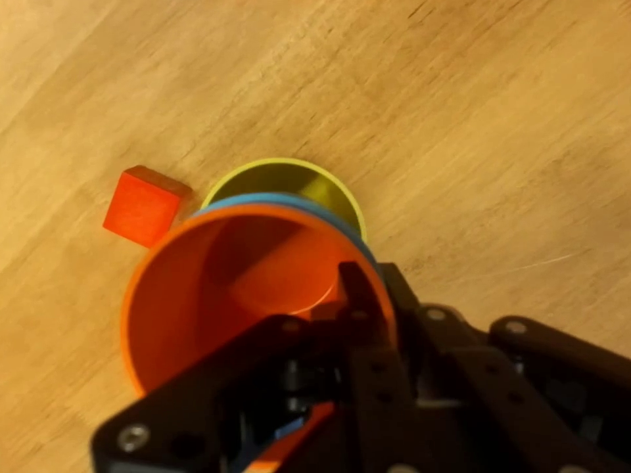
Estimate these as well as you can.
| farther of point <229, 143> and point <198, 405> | Point <229, 143>. |
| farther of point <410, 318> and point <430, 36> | Point <430, 36>. |
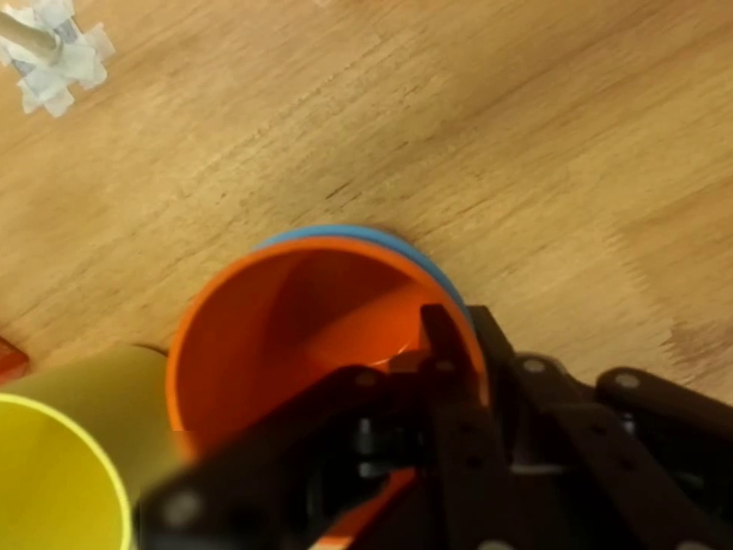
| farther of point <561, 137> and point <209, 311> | Point <561, 137>. |
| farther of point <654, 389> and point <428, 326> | Point <428, 326>. |
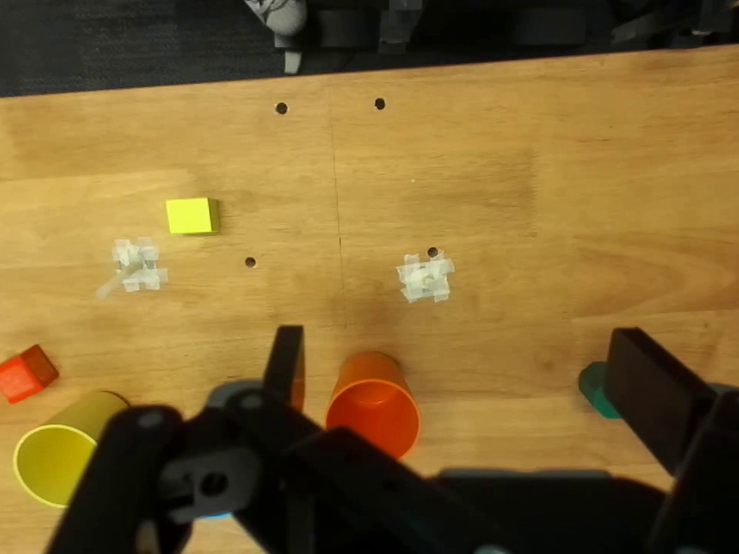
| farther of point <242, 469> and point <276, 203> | Point <276, 203>. |
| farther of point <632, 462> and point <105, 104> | Point <632, 462>. |
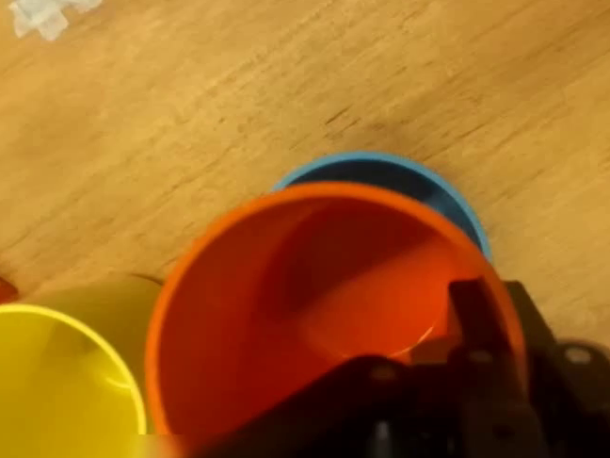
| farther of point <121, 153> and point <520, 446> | Point <121, 153>. |
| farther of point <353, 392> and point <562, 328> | Point <562, 328>. |
